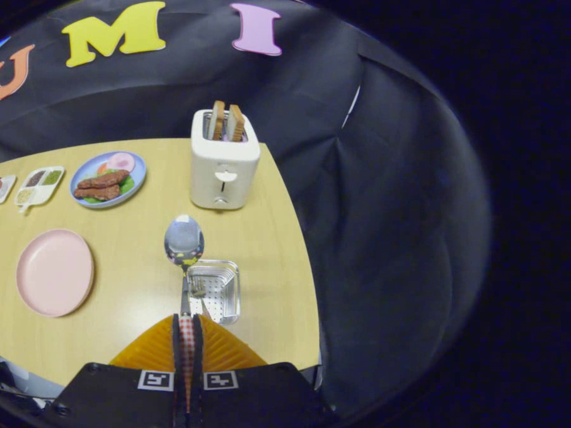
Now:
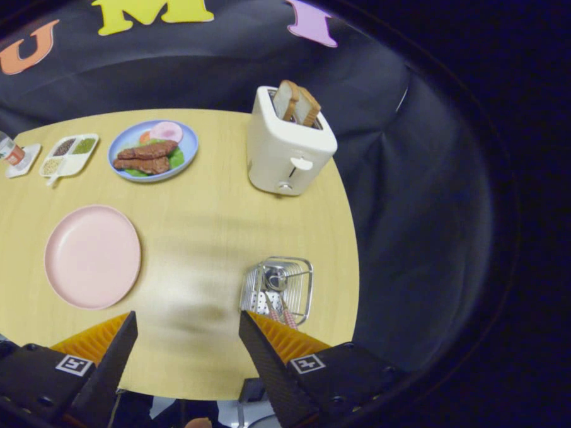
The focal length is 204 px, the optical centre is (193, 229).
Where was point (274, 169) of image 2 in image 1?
[207, 185]
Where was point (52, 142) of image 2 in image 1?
[25, 174]
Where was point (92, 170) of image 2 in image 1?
[58, 199]
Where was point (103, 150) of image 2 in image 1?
[67, 181]
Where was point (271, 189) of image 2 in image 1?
[209, 205]
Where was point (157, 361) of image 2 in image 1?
hidden
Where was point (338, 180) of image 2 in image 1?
[284, 191]
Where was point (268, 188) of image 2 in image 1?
[206, 204]
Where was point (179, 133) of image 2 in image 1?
[132, 163]
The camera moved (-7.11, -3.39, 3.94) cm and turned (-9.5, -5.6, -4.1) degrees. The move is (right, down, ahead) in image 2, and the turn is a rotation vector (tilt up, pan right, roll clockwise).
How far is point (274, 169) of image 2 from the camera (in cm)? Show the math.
Match in image 1: (207, 185)
Lens distortion: too large to triangulate
Depth by eye ≈ 32.0 cm
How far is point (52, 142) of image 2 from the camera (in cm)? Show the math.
Match in image 1: (25, 174)
Lens distortion: too large to triangulate
Depth by eye ≈ 47.2 cm
